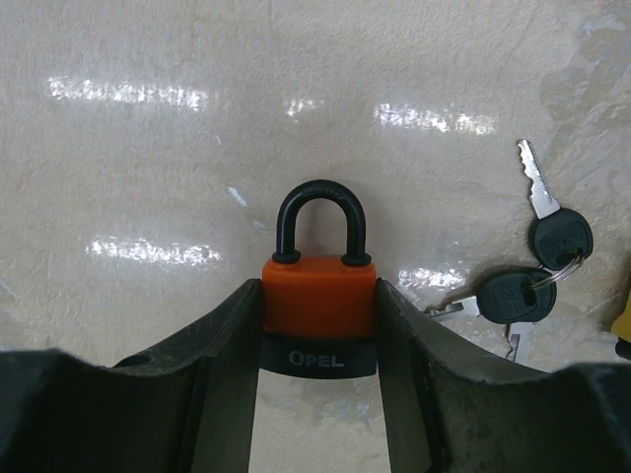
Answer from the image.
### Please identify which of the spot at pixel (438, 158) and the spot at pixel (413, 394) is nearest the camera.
The spot at pixel (413, 394).

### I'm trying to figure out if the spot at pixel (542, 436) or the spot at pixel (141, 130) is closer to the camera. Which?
The spot at pixel (542, 436).

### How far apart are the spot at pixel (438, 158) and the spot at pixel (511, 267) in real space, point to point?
2.2 inches.

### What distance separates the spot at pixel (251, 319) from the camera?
4.5 inches.

